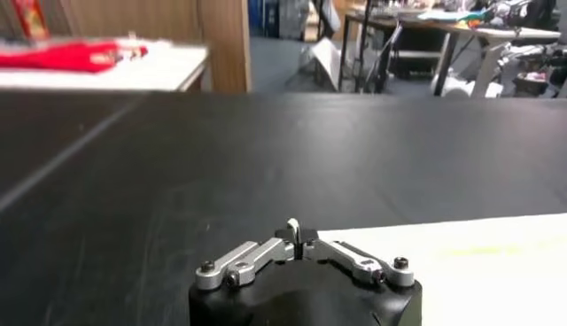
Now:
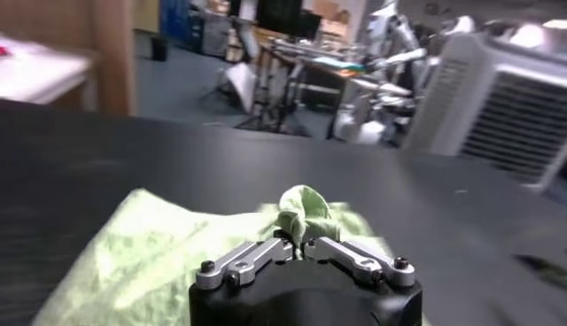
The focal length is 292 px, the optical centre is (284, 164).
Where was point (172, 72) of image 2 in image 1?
[255, 60]
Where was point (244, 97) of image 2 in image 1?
[331, 74]
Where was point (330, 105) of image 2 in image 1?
[427, 71]
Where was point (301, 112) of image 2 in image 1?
[394, 82]
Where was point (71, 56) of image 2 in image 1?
[194, 46]
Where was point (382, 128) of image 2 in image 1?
[500, 88]
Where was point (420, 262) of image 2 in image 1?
out of view
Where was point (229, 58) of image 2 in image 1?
[306, 38]
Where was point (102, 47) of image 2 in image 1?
[213, 35]
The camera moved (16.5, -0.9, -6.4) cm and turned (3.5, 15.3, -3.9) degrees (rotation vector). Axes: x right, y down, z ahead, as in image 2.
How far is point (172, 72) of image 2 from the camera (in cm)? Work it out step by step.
Match in image 1: (255, 60)
Lens distortion: small
With the camera's turn undone = (255, 60) rotated by (-3.5, -15.3, 3.9) degrees = (181, 70)
Shift in x = 181 - 172 = 9 px, too small to triangulate
Estimated depth ~ 413.5 cm
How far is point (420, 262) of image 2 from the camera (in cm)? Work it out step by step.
Match in image 1: out of view, so can't triangulate
Estimated depth ~ 38.1 cm
